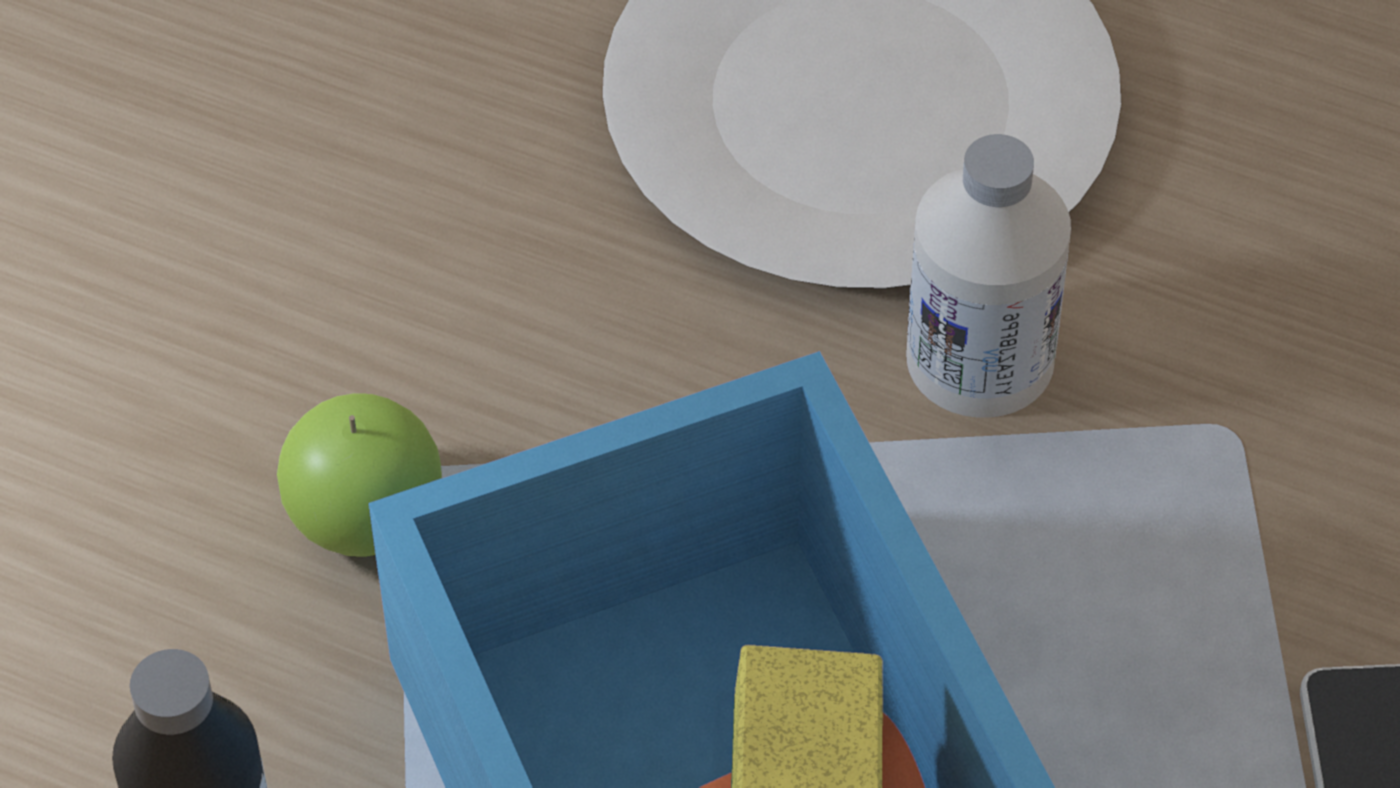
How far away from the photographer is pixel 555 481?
1533 mm

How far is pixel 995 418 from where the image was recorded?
168.9 cm

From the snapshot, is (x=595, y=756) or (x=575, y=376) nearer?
(x=595, y=756)

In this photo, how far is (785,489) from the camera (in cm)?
160.8

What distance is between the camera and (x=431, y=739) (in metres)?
1.569

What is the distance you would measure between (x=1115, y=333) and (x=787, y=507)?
19.7cm

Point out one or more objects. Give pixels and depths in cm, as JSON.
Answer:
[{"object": "bottle", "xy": [987, 282], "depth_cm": 161.0}]

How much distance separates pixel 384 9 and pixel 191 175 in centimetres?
13.6

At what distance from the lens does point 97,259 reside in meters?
1.745

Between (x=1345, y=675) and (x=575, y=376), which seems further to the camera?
(x=575, y=376)

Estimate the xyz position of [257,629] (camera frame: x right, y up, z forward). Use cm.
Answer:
(-19.3, -10.3, 162.5)

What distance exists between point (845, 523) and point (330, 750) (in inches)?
9.50

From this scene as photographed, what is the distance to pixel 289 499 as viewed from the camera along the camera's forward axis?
5.292 feet

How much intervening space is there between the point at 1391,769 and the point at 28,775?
576 mm

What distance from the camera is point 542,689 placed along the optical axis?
5.256 ft

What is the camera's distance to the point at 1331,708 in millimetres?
1589

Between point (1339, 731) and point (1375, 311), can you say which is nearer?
point (1339, 731)

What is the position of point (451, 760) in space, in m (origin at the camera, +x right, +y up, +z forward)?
(-0.102, -0.150, 1.530)
